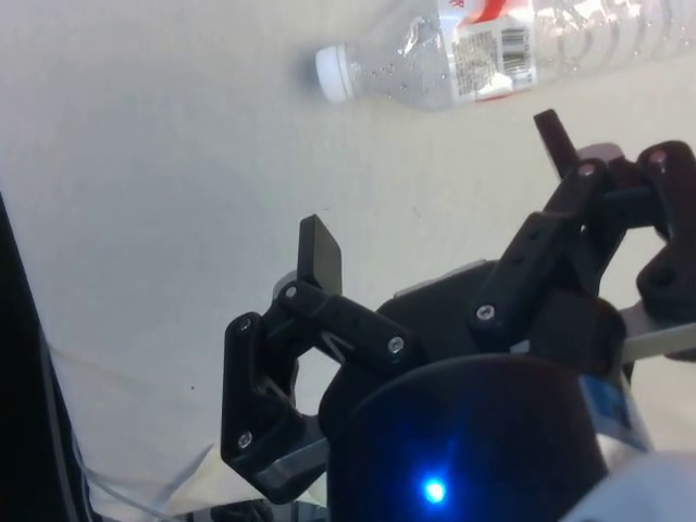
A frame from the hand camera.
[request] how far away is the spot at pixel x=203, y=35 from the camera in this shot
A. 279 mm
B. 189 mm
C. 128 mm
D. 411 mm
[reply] D.
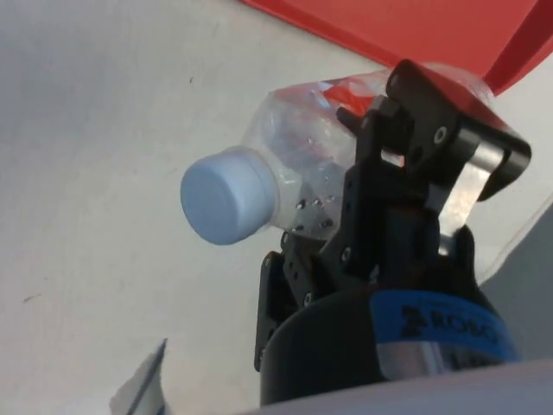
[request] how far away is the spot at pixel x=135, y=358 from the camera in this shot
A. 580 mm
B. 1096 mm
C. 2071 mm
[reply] A.
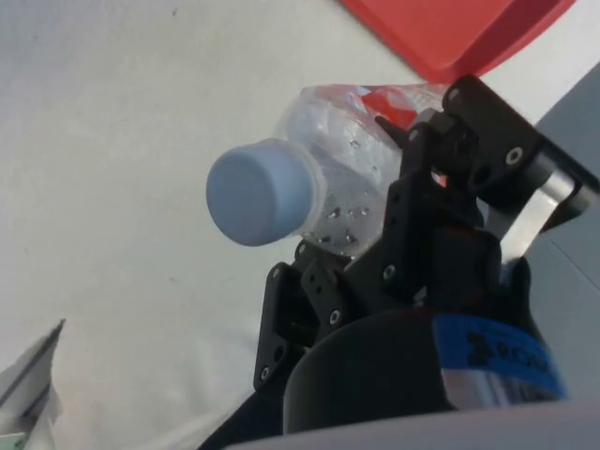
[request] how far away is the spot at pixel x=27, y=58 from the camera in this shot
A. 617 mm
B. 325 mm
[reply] B.
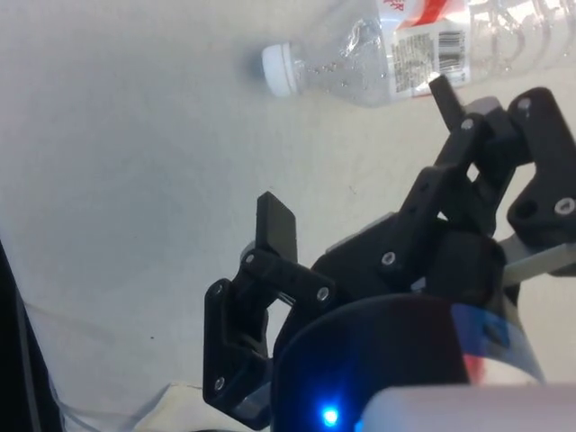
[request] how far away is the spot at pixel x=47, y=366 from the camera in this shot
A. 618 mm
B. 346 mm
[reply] A.
